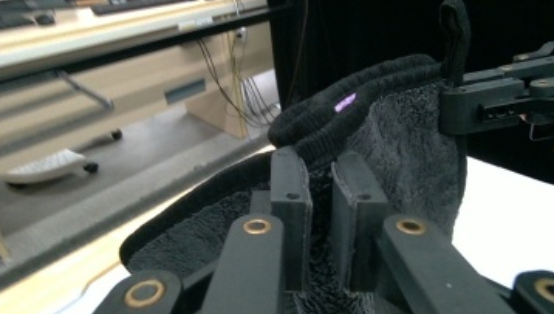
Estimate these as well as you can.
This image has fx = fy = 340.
Input: closer to camera: the towel seen at <407, 146> or the point at <256, 61>? Use a full sentence.
Output: The nearer to the camera, of the towel seen at <407, 146> and the point at <256, 61>, is the towel seen at <407, 146>.
Input: Is the point at <13, 56> nearer to the point the photo was taken from than the point at <358, 251>?
Output: No
Input: How far back from the lens is the point at <531, 20>? No need to be exact. Use a full sentence.
Output: The depth of the point at <531, 20> is 101 centimeters.
Input: So how far away from us is the point at <93, 228> in this picture? No need to be exact. Use a full sentence.
Output: Along the camera's viewing axis, the point at <93, 228> is 138 centimeters out.
Input: Where along the depth axis is the point at <341, 23>, counting from the camera? No need to be exact. Use a full sentence.
Output: The camera's distance to the point at <341, 23> comes out to 154 centimeters.
Input: I'd like the distance from the camera to the point at <184, 110>. No need to be exact. Use a full sentence.
Output: Along the camera's viewing axis, the point at <184, 110> is 227 centimeters out.
